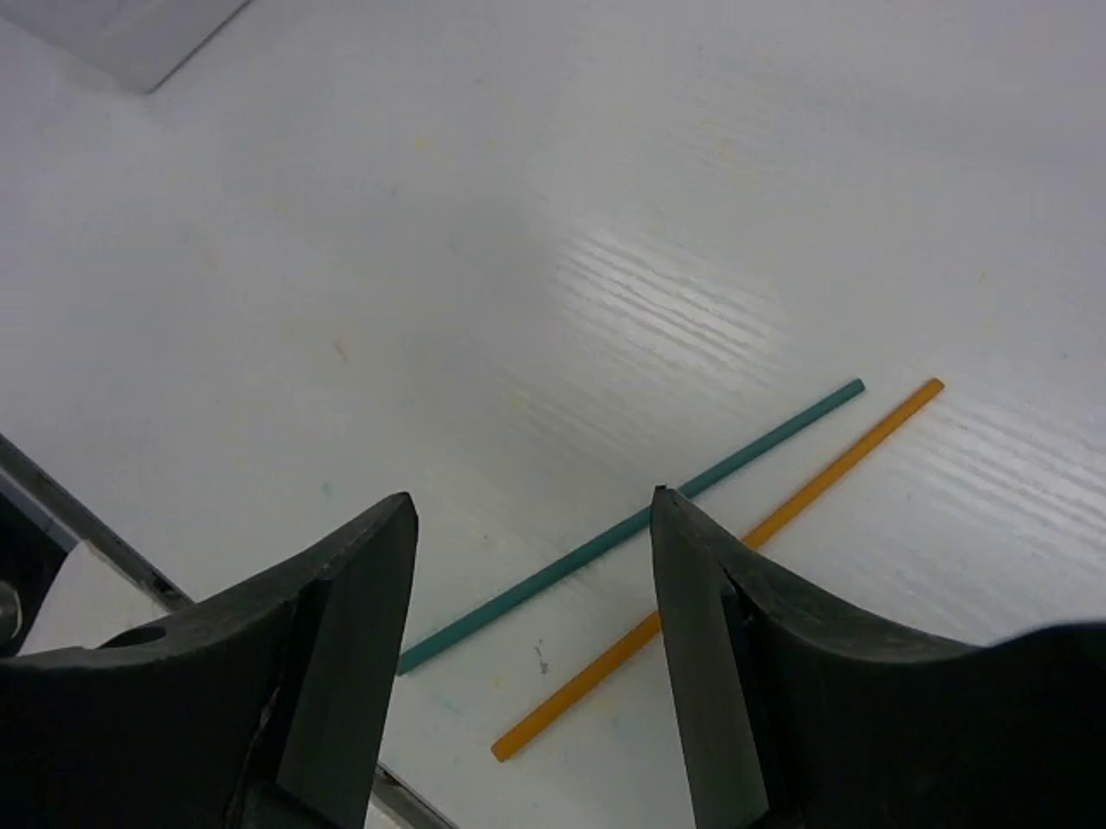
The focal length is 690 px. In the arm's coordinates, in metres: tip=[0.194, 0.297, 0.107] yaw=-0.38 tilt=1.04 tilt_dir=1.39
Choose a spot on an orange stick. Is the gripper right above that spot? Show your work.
Orange stick: pixel (635, 639)
Spot straight below the gripper: (624, 508)
Offset right in the image ≈ 0.002 m
Offset up in the image ≈ -0.042 m
Image right, in the arm's axes = (cos(yaw), sin(yaw)) = (cos(-0.38), sin(-0.38)) = (0.929, -0.371)
Image up, in the arm's axes = (-sin(yaw), cos(yaw)) = (0.371, 0.929)
Move = offset right × image right + offset up × image up = 0.002 × (0.929, -0.371) + (-0.042) × (0.371, 0.929) = (-0.014, -0.040) m
Target = tip + move = (0.194, 0.297) + (-0.014, -0.040) = (0.180, 0.257) m
Distance to move = √((-0.014)² + (-0.040)²) = 0.042 m
Lined up (within 0.02 m)? 0.042 ≥ 0.02, so no
